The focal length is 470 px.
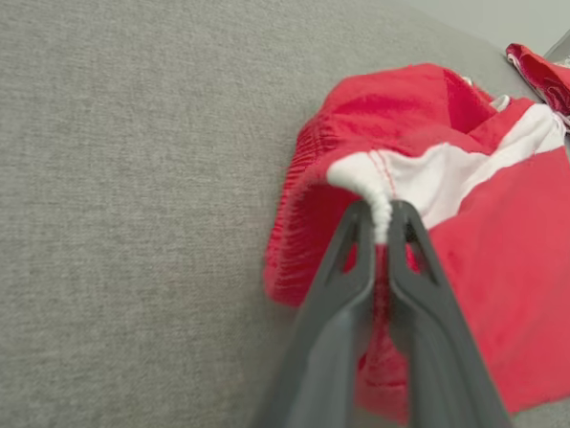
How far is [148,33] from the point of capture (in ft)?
0.734

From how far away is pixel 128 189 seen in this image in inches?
6.88

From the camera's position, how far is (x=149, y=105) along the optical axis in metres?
0.199

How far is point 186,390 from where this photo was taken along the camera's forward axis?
149 mm

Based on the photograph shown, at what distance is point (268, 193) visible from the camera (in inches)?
7.93

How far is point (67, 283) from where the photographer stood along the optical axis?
0.492 ft

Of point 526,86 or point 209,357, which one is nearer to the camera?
point 209,357

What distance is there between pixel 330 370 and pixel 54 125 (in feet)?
0.490

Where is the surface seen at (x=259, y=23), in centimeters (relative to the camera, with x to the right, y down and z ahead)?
(-1.5, -11.2, 27.3)

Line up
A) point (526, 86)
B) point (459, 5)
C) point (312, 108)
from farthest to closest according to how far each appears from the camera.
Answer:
point (459, 5)
point (526, 86)
point (312, 108)

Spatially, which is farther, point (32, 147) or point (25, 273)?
point (32, 147)

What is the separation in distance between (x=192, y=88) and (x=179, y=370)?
12.3 cm

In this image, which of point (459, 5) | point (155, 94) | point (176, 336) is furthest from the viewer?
point (459, 5)

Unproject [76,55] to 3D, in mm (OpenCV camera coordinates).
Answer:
(-83, -64, 198)

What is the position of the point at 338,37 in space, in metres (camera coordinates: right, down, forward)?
(0.036, -0.121, 0.311)

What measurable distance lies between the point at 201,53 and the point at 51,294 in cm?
13.6

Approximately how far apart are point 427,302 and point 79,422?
10.6 cm

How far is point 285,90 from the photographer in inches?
9.66

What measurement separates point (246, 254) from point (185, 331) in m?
0.037

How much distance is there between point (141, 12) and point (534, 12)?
99.6 centimetres

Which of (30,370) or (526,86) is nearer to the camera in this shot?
(30,370)

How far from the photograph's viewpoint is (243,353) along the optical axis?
0.162 m

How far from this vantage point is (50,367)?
138 mm
